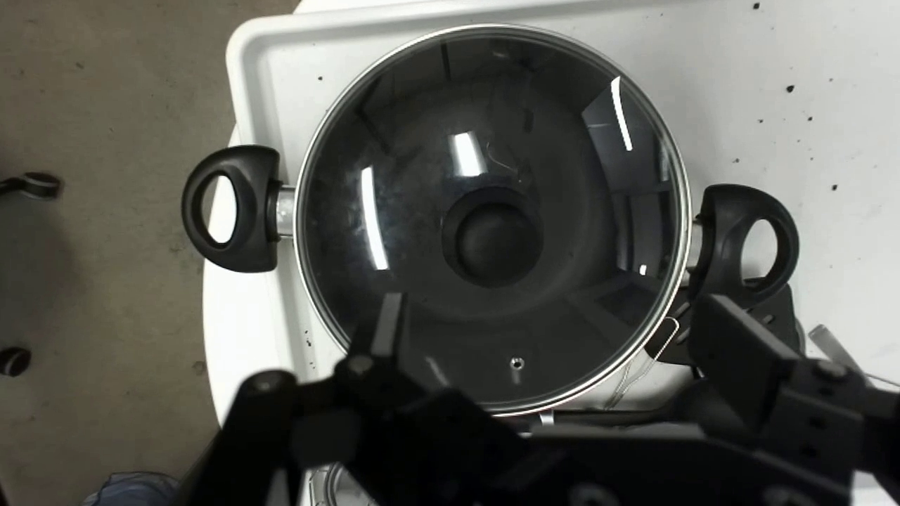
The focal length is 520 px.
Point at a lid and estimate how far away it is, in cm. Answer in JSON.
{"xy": [495, 204], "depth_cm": 28.2}
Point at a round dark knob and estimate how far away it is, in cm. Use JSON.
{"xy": [498, 236], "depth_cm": 27.9}
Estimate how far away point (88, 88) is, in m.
1.094
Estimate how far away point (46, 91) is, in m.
1.094
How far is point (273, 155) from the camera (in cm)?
33.6
